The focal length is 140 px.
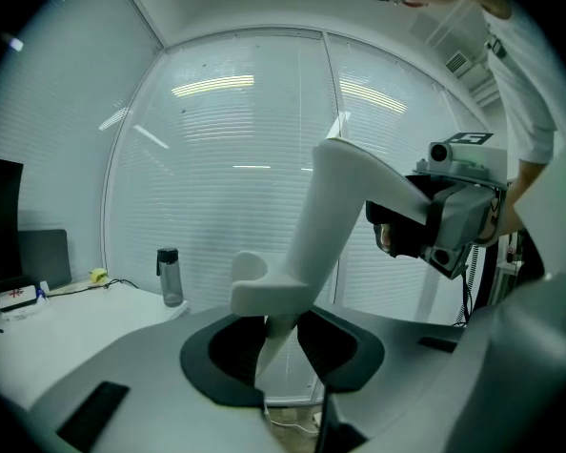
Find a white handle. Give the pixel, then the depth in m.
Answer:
[348,209], 0.067 m

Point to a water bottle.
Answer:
(171, 276)

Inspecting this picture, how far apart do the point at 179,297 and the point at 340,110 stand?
959 mm

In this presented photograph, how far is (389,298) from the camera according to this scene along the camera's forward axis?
0.51m

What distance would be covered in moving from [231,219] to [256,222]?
0.302ft

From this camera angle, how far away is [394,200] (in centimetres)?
6.6

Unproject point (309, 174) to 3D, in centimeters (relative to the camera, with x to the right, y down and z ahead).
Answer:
(9.3, -18.8, 49.3)

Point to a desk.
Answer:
(68,314)

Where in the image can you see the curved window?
[230, 157]

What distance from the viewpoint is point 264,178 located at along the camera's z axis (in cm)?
48.8

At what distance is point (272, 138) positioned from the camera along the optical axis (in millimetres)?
485

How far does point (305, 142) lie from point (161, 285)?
0.72 m

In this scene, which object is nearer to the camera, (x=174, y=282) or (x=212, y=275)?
(x=174, y=282)

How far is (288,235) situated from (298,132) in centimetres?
39.0

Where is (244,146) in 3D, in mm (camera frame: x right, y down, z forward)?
(-142, -295, 482)

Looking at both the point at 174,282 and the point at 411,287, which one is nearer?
the point at 174,282

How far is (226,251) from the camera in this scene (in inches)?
19.30

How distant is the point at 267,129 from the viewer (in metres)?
0.48

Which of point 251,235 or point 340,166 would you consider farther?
point 251,235

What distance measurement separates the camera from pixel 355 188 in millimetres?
64

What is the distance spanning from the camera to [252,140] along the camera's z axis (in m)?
0.48
